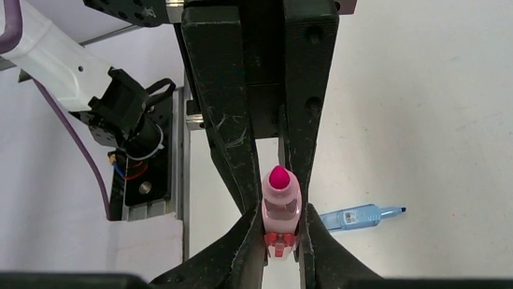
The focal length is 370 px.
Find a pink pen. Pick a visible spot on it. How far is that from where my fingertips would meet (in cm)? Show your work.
Where the fingertips would meet: pixel (283, 210), depth: about 14.9 cm
Pink pen: pixel (281, 202), depth: about 12.7 cm
Ahead = object depth - fingertip depth = 12.7 - 14.9 = -2.2 cm
Right of the fingertips: about 0.0 cm
Down from the fingertips: about -0.5 cm
Total distance = sqrt(ahead^2 + right^2 + down^2) = sqrt((-2.2)^2 + 0.0^2 + (-0.5)^2) = 2.3 cm
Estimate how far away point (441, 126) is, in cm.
48.6
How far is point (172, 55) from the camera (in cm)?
66.9
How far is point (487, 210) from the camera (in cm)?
42.3
